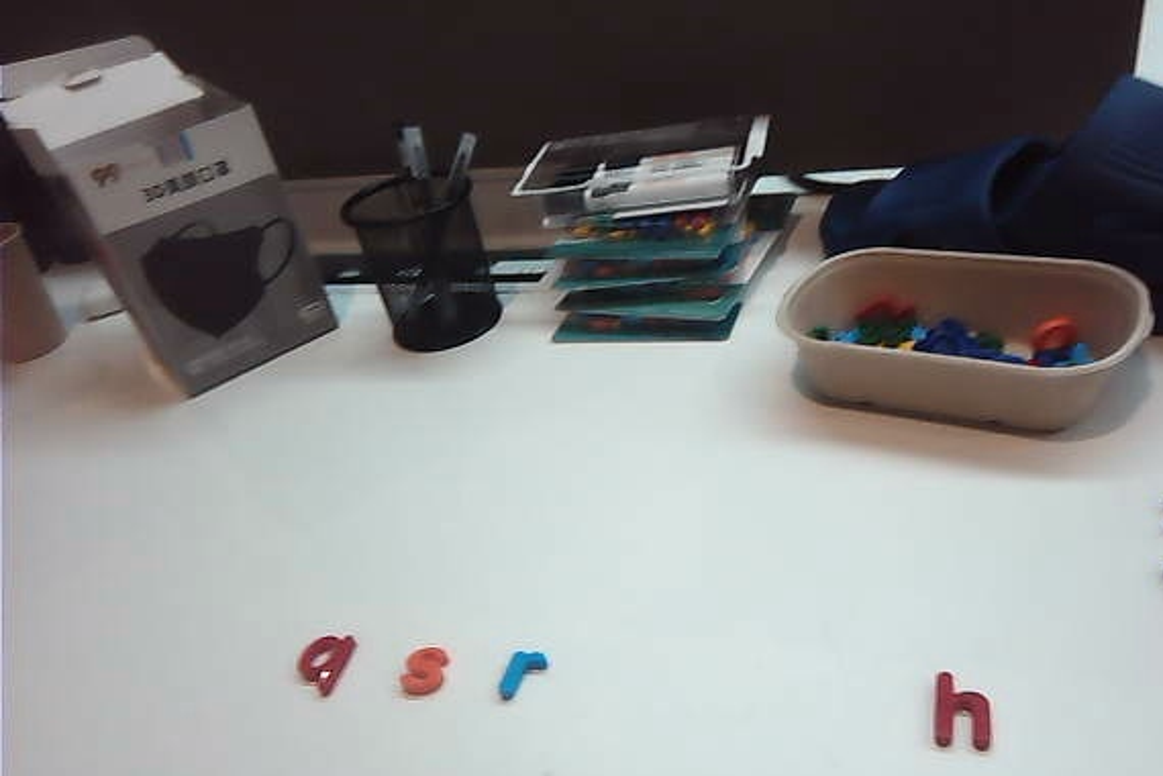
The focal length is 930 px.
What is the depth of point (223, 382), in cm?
68.4
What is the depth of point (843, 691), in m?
0.38
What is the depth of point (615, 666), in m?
0.41
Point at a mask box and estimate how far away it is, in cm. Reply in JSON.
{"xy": [147, 152], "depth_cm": 59.6}
